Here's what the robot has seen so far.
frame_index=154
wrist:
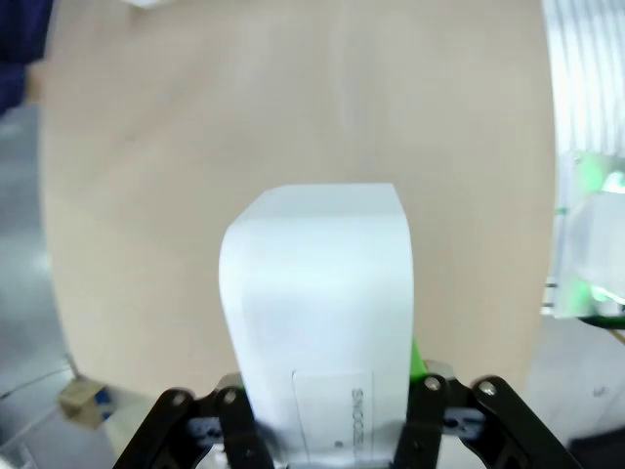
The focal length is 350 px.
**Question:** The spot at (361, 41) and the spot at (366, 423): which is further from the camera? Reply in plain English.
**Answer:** Of the two, the spot at (361, 41) and the spot at (366, 423), the farther is the spot at (361, 41).

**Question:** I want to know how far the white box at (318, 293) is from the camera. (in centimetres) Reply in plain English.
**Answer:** Seen from the camera, the white box at (318, 293) lies at a depth of 8.0 centimetres.

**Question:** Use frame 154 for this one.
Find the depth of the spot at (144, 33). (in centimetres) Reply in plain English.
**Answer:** Relative to the camera, the spot at (144, 33) sits at a depth of 30.9 centimetres.

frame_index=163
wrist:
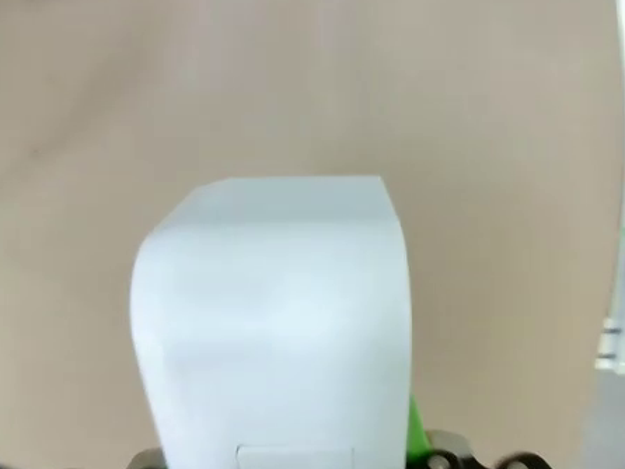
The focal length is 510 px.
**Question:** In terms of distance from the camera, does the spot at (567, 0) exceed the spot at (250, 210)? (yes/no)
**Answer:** yes

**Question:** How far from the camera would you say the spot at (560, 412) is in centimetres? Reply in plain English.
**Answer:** From the lens, the spot at (560, 412) is about 36.0 centimetres away.

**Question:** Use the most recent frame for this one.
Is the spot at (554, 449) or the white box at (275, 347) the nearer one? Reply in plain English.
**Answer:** Measured from the camera, the closer of the spot at (554, 449) and the white box at (275, 347) is the white box at (275, 347).

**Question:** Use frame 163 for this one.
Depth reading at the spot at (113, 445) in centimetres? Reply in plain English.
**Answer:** Along the camera's viewing axis, the spot at (113, 445) is 41.2 centimetres out.

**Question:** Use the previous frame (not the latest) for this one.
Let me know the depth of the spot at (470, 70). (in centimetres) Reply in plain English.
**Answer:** The estimated depth of the spot at (470, 70) from the camera is 27.4 centimetres.

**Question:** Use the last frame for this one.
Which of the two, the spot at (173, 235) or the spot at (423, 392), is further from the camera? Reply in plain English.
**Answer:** In terms of distance to the camera, between the spot at (173, 235) and the spot at (423, 392) the larger belongs to the spot at (423, 392).

